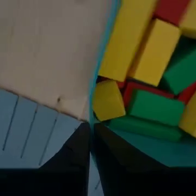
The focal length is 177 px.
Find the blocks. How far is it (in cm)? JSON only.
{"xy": [161, 71], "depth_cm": 19.8}
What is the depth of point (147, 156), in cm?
6.3
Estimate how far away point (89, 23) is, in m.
0.23
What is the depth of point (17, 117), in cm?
27.3
